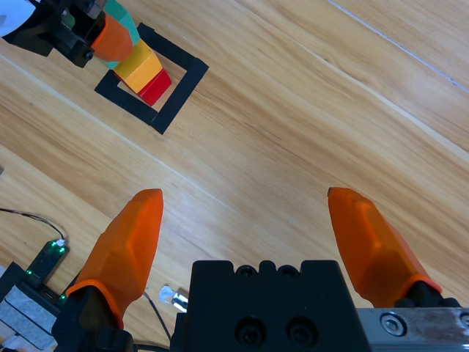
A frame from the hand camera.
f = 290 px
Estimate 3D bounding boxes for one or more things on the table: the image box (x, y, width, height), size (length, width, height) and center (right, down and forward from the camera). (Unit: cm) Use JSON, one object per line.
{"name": "red block", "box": [139, 69, 32, 37], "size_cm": [4.0, 0.9, 3.6], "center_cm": [-9.0, -10.1, 33.6]}

